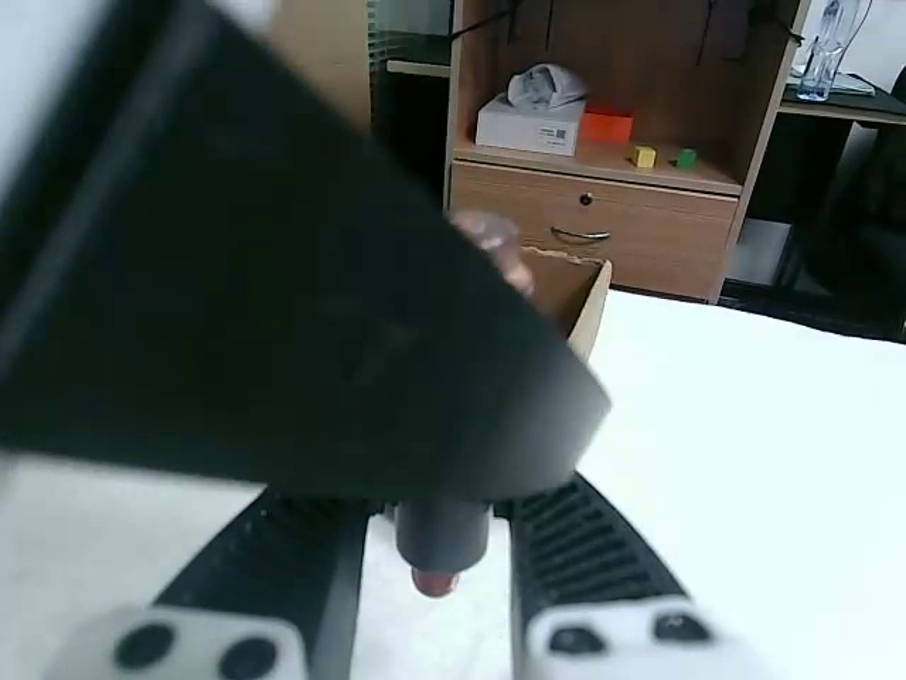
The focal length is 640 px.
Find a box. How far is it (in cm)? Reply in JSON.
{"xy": [527, 128], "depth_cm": 166.8}
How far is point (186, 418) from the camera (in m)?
0.054
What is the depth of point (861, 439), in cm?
38.6
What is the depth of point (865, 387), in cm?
43.8
